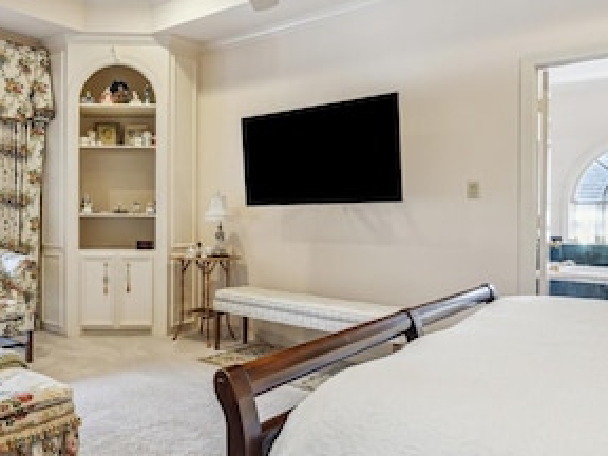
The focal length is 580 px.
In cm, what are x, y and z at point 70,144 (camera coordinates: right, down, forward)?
(-208, -74, 479)

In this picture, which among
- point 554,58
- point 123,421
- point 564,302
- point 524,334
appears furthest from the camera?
point 554,58

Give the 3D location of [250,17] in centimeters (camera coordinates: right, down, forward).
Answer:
(-47, -171, 466)

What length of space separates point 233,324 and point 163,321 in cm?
66

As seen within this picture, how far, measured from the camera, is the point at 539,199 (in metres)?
3.95

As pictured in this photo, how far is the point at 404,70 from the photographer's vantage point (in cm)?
441

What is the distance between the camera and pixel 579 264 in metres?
7.51

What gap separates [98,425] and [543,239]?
2.88m

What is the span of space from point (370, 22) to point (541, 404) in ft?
12.3

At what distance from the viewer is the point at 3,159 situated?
454cm

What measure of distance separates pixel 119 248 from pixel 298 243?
5.70 feet

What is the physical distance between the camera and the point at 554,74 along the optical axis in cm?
720

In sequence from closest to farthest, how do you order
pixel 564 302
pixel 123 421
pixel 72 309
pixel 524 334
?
pixel 524 334 < pixel 564 302 < pixel 123 421 < pixel 72 309

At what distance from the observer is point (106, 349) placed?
4.44 meters

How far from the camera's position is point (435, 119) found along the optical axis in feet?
14.1

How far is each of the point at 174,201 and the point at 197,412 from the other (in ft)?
7.61

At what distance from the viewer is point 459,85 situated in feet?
13.8

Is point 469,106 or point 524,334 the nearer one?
point 524,334

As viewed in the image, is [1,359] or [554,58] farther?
[554,58]

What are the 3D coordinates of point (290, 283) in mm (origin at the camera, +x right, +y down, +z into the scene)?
(-161, 465, 4921)

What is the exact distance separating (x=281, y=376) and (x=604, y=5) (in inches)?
135

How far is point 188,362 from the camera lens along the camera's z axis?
4.26 metres

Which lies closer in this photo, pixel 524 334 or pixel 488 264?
pixel 524 334
